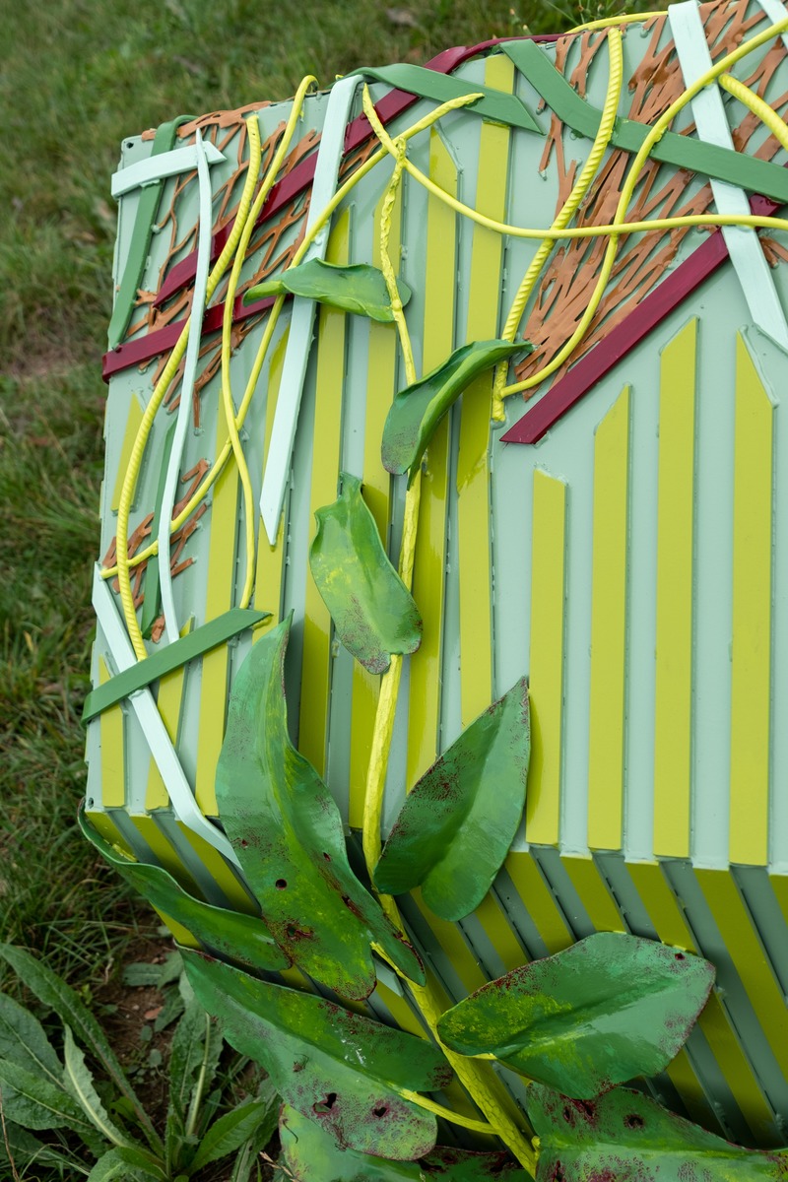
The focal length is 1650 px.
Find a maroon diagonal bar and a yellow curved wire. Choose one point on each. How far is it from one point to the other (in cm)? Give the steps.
Maroon diagonal bar: pixel (268, 211), depth ≈ 156.2 cm
Yellow curved wire: pixel (149, 419), depth ≈ 158.7 cm
Difference across the image ≈ 22.7 cm
Depth difference = 158.7 − 156.2 = 2.5 cm
Distance = √(difference across the image² + depth difference²) = √(22.7² + 2.5²) = 22.8 cm
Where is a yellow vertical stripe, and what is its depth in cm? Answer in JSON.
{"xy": [481, 414], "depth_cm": 141.3}
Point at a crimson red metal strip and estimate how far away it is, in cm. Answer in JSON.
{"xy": [626, 336], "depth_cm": 135.1}
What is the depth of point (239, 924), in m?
1.481
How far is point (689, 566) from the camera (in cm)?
130.3
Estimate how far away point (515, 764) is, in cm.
133.7
